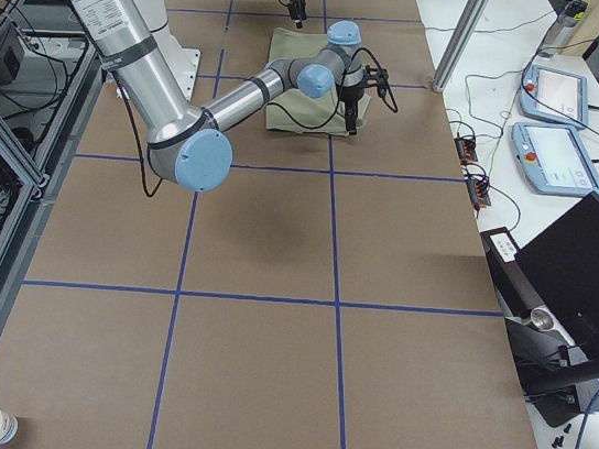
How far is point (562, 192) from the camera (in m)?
1.302
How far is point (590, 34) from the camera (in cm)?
163.7
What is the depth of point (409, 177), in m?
1.225
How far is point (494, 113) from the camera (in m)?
1.514
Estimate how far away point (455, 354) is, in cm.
93.8
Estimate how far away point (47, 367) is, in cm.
92.2
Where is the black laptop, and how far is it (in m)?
(566, 264), 0.875 m
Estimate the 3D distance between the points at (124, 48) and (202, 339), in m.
0.668
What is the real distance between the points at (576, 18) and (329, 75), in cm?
130.0
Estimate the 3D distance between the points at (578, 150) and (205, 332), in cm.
136.6
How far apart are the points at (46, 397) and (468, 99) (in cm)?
163.8
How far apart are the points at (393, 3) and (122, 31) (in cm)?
148.1
